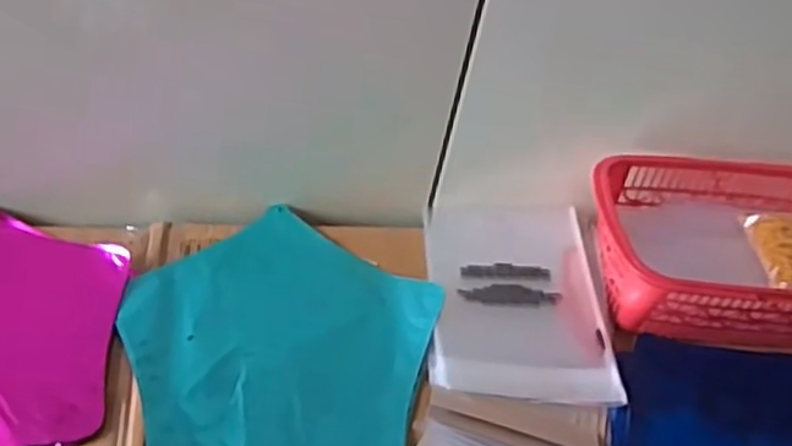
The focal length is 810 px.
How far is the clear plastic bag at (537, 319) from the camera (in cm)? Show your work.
Edge pixels: (429, 372), (619, 372)
Actual span ≈ 14.4 cm
Span in the image = 619 - 429 = 190 px
Distance from the camera = focal length · actual span / span in the image = 810 · 14.4 / 190 = 61.4 cm
